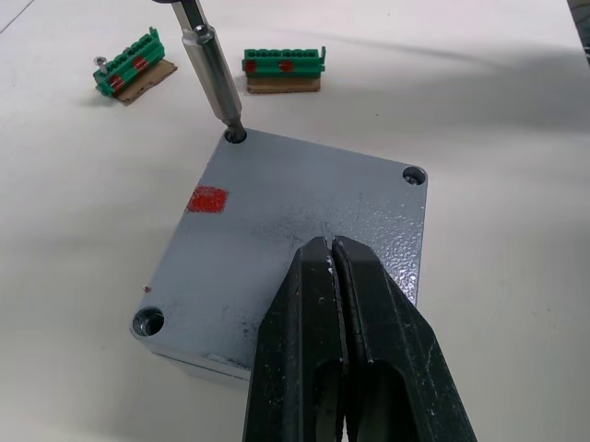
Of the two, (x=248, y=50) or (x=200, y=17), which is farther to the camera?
(x=248, y=50)

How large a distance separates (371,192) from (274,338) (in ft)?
0.197

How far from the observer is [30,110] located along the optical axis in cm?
19.9

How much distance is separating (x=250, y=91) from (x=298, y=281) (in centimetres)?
16.2

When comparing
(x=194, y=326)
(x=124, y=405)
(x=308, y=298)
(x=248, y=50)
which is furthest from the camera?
(x=248, y=50)

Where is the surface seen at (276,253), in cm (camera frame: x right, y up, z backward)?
(-0.5, -0.9, -9.9)

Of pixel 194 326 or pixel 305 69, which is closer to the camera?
pixel 194 326

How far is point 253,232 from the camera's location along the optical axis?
102mm

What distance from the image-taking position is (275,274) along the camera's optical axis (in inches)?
3.77

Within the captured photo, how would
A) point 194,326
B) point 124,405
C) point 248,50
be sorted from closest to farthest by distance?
point 194,326, point 124,405, point 248,50

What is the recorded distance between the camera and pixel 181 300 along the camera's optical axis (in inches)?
3.59

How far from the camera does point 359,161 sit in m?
0.117

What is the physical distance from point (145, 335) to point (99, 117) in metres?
0.157

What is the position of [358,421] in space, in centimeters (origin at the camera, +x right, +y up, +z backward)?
(1.1, -3.5, -6.2)

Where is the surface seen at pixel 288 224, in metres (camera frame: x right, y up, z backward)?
(-0.002, -0.001, -0.104)

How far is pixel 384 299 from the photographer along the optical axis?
0.066 m

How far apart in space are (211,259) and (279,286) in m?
0.020

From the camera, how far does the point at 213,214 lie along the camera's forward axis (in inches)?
4.11

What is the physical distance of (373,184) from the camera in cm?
11.3

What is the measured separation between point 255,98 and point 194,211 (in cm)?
12.6

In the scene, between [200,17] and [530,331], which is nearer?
[200,17]

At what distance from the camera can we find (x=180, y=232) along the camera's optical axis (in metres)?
0.101

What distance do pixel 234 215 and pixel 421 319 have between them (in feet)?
0.193
